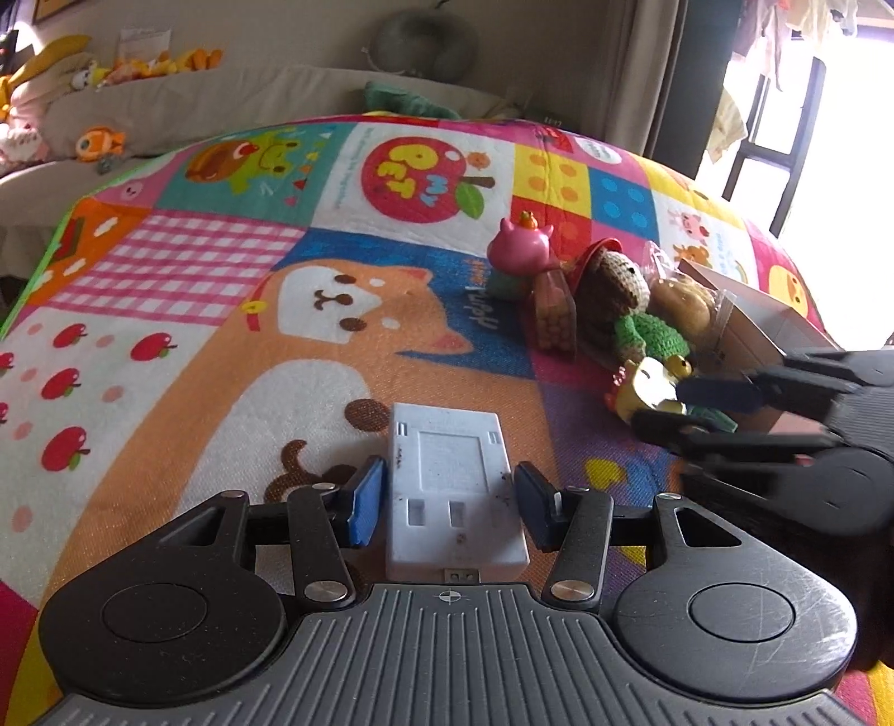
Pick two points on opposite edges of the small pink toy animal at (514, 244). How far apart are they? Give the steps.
Physical span ~ 4.8 cm
Endpoints: (487, 247), (549, 242)
Span in pixels = sqrt((549 - 487)**2 + (247 - 242)**2) = 62 px
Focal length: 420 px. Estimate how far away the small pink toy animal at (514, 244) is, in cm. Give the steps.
Depth = focal length * physical span / span in pixels = 420 * 4.8 / 62 = 32.5 cm
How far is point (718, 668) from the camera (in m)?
0.038
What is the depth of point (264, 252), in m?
0.334
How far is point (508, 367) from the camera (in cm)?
25.6
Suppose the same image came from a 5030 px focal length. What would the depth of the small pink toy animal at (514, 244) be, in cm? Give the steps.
Depth = focal length * physical span / span in pixels = 5030 * 4.8 / 62 = 389.4 cm
